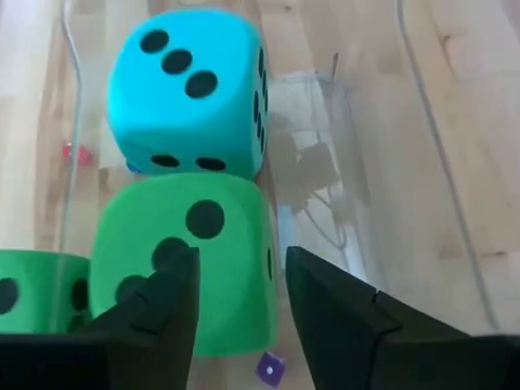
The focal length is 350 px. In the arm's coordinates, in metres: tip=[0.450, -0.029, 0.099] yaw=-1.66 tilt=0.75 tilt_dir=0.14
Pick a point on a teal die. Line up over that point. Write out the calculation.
Teal die: at (186, 92)
Going straight down, the gripper lands at: (255, 274)
Gap right in the picture ≈ -0.030 m
Gap up in the picture ≈ 0.091 m
Picture right, in the arm's axes = (cos(yaw), sin(yaw)) = (cos(-1.66), sin(-1.66)) = (-0.089, -0.996)
Picture up, in the arm's axes = (-sin(yaw), cos(yaw)) = (0.996, -0.089)
Move = gap right * picture right + gap up * picture up = -0.030 * (-0.089, -0.996) + 0.091 * (0.996, -0.089) = (0.093, 0.022) m
New position = tip + move = (0.450, -0.029) + (0.093, 0.022) = (0.543, -0.007) m
Distance to move = sqrt(0.093^2 + 0.022^2) = 0.096 m
Lined up already (within 0.02 m)? 0.096 >= 0.02, so no
